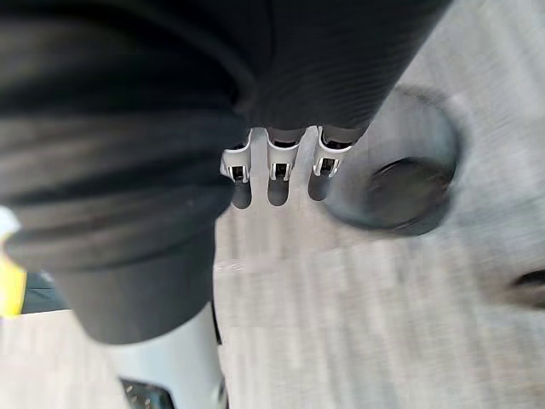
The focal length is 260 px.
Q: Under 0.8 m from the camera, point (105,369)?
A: no
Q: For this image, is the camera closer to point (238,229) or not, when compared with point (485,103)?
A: no
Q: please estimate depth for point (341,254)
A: approx. 0.638 m
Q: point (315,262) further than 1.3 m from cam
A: no
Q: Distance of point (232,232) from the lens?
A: approx. 0.883 m
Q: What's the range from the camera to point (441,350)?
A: approx. 0.492 m
